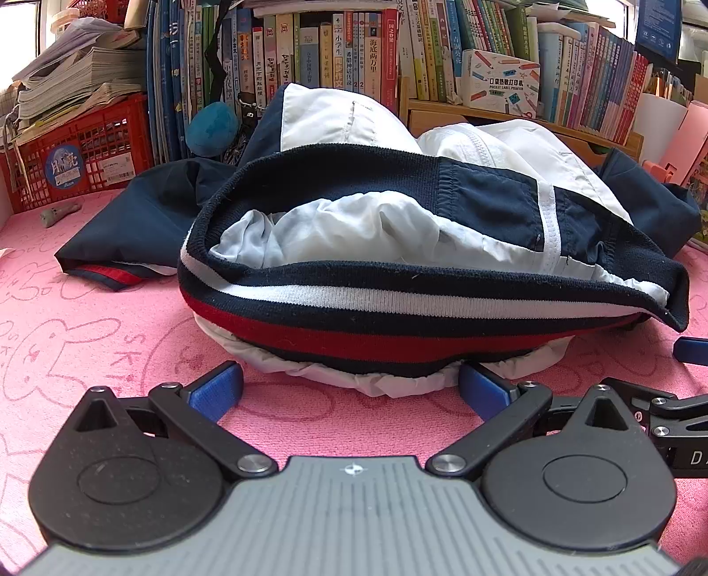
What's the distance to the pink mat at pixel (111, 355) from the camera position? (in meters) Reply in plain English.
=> The pink mat at pixel (111, 355) lies at roughly 0.153 m from the camera.
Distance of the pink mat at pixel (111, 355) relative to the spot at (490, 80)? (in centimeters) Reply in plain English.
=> From the spot at (490, 80) to the pink mat at pixel (111, 355) it is 53.0 cm.
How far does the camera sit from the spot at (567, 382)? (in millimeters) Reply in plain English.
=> The estimated depth of the spot at (567, 382) from the camera is 147 mm.
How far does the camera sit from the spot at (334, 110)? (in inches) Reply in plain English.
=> The camera is separated from the spot at (334, 110) by 8.1 in.
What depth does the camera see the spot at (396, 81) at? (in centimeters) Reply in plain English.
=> The depth of the spot at (396, 81) is 38.1 cm.
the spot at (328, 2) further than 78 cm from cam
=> no
